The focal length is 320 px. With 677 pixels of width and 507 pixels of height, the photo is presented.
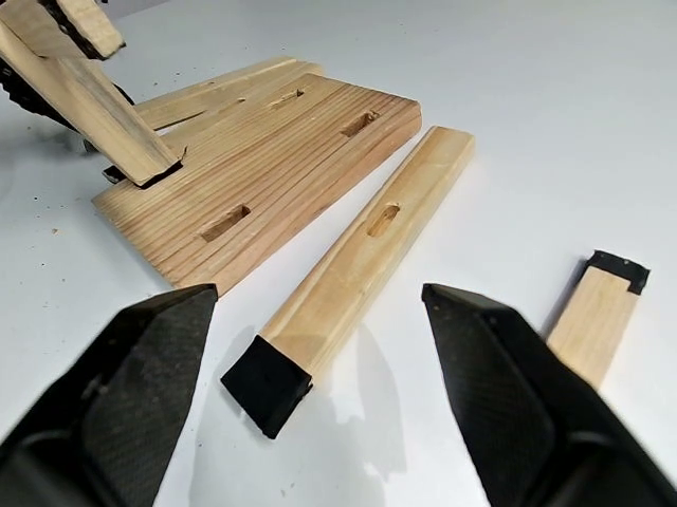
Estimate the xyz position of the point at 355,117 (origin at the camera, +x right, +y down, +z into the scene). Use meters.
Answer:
(0.017, -0.116, 0.242)

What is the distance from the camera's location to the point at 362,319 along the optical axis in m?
0.17

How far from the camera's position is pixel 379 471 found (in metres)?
0.13

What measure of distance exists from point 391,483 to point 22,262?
0.28 m

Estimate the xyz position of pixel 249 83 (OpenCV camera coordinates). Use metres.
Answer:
(-0.081, -0.182, 0.312)

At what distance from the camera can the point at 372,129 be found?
0.760 feet

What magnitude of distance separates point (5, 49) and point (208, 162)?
114 millimetres

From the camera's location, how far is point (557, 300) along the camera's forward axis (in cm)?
15.4

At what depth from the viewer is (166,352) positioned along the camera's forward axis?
0.237ft

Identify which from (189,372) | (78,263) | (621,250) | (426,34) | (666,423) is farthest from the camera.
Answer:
(426,34)

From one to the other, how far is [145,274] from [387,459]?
0.17 metres

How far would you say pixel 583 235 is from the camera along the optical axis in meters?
0.17

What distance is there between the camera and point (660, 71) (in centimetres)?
24.8

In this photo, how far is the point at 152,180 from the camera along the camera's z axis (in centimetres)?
22.3

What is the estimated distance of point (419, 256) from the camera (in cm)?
18.4

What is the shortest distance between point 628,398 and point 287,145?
0.23 metres

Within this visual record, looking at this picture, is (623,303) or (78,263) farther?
(78,263)

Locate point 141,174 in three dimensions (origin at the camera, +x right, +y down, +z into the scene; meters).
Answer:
(-0.127, -0.065, 0.214)

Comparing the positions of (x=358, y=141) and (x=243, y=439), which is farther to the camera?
(x=358, y=141)

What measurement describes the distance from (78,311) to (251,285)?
0.11m

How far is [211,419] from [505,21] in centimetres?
46.0

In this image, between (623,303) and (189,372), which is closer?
(189,372)

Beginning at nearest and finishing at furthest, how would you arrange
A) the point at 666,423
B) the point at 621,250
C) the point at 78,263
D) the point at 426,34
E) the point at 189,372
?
the point at 189,372 < the point at 666,423 < the point at 621,250 < the point at 78,263 < the point at 426,34
